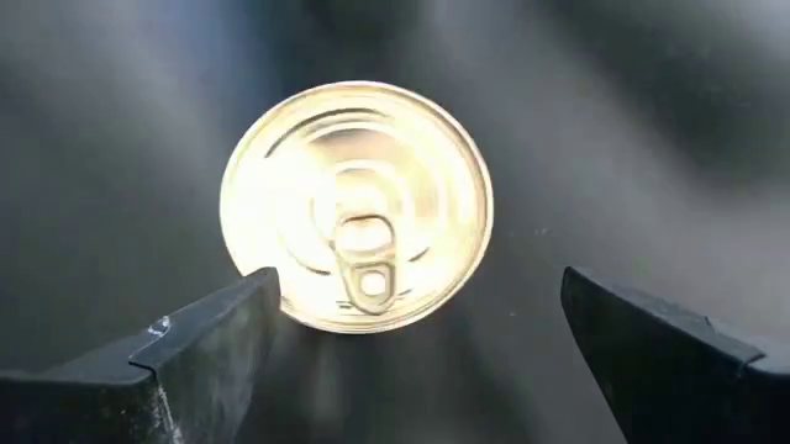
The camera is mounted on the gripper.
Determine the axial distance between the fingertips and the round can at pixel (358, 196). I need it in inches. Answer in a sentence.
Only counting the approach direction, the round can at pixel (358, 196) is forward of the fingertip plane by 1.3 inches.
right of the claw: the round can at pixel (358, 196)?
Nope.
